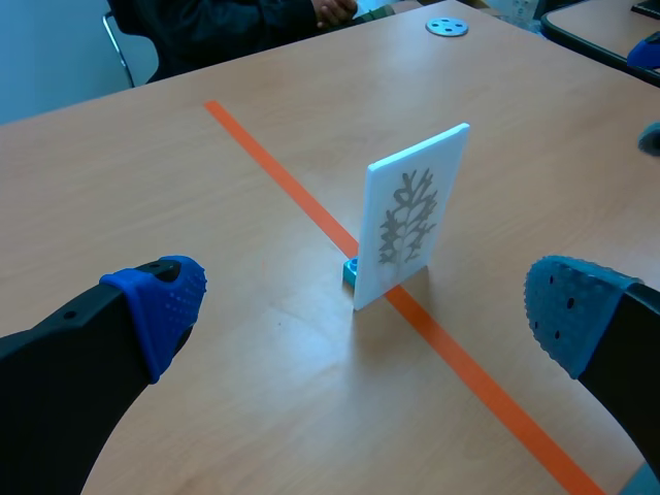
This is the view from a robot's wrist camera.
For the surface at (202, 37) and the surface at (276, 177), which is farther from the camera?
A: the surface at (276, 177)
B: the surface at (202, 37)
B
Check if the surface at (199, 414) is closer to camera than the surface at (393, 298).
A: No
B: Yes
B
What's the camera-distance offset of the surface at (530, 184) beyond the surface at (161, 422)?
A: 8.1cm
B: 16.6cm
B
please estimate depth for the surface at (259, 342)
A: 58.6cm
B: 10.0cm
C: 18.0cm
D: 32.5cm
D
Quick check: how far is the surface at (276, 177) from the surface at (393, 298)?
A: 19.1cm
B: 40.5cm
A
